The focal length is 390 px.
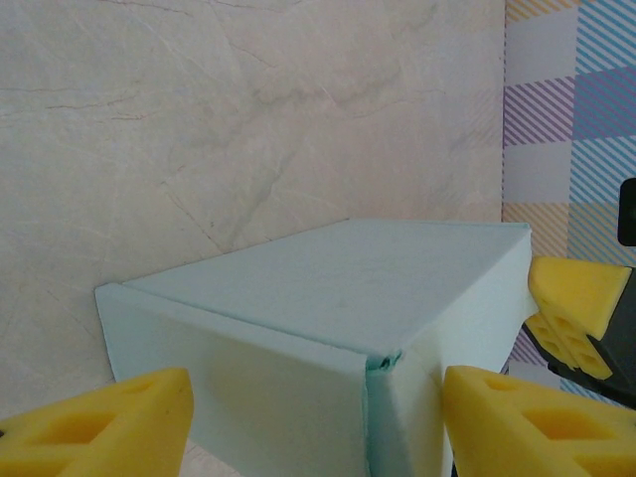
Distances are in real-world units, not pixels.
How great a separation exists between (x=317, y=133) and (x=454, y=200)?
0.756 feet

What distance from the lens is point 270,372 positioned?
8.5cm

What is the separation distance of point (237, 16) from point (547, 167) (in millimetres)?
558

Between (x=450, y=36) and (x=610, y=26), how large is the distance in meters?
0.31

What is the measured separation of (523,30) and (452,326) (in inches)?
24.84

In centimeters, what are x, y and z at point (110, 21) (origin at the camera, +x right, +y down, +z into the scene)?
(-6.6, -7.1, 12.6)

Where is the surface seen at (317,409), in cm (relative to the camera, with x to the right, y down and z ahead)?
(0.1, 3.5, 8.0)

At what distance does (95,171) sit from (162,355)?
0.207ft

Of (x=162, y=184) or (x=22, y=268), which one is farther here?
(x=162, y=184)

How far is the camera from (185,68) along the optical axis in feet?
0.49

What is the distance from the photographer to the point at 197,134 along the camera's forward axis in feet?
0.51

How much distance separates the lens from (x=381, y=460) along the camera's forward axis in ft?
0.25

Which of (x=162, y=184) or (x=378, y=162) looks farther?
(x=378, y=162)

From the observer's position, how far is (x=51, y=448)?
58 mm

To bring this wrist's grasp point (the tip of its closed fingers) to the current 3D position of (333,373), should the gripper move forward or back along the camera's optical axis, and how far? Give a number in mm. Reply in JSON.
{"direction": "back", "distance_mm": 18}

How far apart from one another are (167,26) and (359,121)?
13.4 centimetres

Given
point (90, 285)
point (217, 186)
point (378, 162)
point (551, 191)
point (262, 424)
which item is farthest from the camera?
point (551, 191)

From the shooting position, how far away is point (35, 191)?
11.3 centimetres

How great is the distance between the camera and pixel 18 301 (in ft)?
0.36

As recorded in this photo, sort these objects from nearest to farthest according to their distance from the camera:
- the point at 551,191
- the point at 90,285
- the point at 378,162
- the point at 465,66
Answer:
1. the point at 90,285
2. the point at 378,162
3. the point at 465,66
4. the point at 551,191

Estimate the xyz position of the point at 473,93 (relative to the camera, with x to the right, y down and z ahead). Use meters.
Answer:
(0.177, -0.160, 0.425)

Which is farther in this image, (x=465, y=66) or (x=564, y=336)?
(x=465, y=66)

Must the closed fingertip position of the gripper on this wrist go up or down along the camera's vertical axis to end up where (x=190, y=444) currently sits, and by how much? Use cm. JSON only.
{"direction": "down", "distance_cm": 5.0}

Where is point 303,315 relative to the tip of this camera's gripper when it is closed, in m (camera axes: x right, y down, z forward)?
(-0.003, -0.017, 0.002)

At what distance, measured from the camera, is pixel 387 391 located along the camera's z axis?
0.07 meters

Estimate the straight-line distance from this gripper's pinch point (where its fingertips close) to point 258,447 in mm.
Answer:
22

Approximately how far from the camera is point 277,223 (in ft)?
0.64
